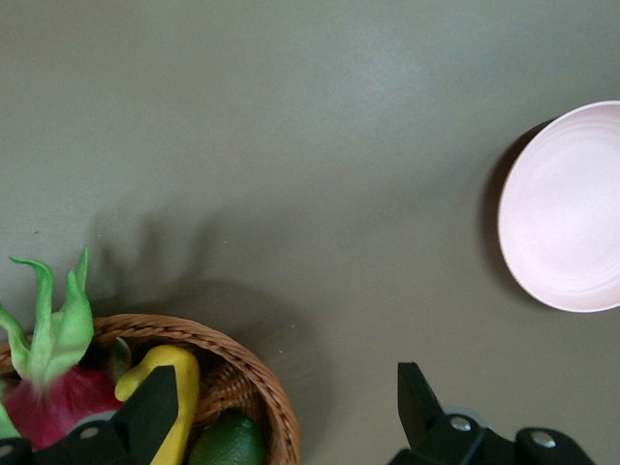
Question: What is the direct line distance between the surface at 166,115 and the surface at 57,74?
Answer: 9.3 centimeters.

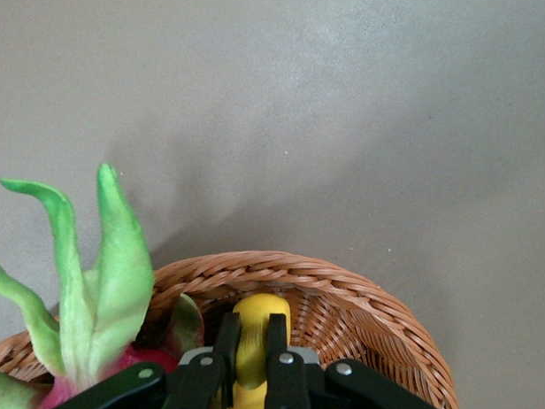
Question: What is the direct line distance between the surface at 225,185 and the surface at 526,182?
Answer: 22.5 centimeters.

